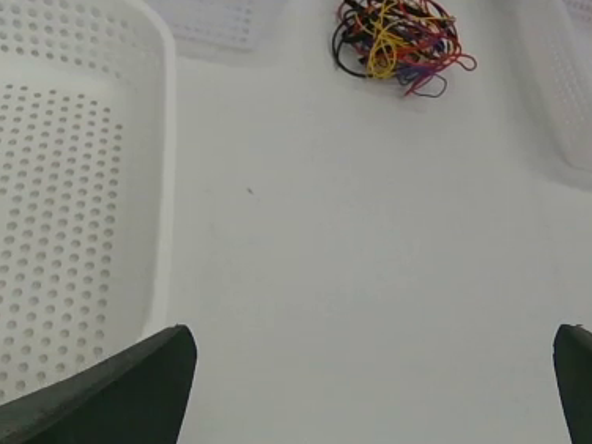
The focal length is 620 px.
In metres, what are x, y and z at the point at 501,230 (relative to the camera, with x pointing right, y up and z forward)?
(0.199, -0.008, 0.581)

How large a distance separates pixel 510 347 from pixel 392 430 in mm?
138

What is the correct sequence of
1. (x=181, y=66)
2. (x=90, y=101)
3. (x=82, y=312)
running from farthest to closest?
1. (x=181, y=66)
2. (x=90, y=101)
3. (x=82, y=312)

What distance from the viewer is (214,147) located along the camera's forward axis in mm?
561

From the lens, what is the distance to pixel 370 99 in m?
0.648

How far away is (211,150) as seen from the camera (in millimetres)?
557

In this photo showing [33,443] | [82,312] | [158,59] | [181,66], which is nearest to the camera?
[33,443]

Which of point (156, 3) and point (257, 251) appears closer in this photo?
point (257, 251)

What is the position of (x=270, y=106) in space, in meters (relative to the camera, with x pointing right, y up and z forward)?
(-0.023, 0.110, 0.608)

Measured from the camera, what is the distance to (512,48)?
0.773 meters

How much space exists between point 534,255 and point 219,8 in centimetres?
37.1

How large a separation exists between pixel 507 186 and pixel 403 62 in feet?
0.551

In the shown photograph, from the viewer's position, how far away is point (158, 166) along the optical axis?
436 millimetres

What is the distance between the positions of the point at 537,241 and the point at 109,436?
0.548 meters

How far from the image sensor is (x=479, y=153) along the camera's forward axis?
0.639 m

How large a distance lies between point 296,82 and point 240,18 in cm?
8.4

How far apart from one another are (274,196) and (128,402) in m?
0.433

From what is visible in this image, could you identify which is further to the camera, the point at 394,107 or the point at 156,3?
the point at 394,107

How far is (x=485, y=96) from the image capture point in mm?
701

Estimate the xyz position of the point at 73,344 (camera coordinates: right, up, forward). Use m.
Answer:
(-0.145, -0.081, 0.422)

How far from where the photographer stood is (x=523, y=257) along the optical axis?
0.567m

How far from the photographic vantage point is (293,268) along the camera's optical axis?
19.79 inches
